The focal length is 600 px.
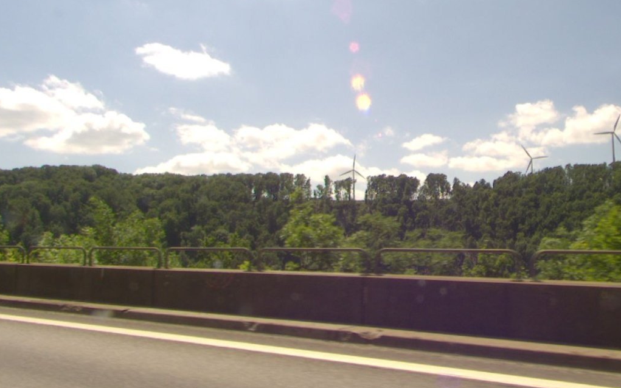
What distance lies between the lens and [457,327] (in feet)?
25.7

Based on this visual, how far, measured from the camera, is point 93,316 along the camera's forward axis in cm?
1170

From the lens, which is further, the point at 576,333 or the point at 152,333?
the point at 152,333

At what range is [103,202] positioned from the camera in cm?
2111

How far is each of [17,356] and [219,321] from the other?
112 inches

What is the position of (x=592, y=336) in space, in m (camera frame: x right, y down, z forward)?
(3.35, 1.62, 6.63)

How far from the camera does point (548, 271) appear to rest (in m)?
15.3

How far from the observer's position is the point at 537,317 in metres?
7.12

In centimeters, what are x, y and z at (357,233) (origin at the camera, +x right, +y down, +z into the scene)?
(137, 110, 1704)

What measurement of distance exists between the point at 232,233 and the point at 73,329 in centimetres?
1774

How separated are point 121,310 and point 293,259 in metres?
6.71

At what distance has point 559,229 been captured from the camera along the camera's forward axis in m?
18.2

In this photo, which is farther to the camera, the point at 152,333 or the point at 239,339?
the point at 152,333

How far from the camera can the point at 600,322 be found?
21.6ft

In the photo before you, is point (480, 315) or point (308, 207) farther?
point (308, 207)

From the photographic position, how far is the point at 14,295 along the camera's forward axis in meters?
14.7

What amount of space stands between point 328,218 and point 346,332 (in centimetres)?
863

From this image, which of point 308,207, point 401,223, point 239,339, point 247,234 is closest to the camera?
point 239,339

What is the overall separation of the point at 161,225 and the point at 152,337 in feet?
64.9

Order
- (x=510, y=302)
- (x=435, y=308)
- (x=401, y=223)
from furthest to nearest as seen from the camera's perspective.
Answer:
(x=401, y=223) → (x=435, y=308) → (x=510, y=302)

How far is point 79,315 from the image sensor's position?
1196cm

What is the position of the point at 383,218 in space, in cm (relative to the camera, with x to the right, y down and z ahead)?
(195, 60, 1568)

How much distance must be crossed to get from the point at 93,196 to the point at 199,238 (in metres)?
6.91
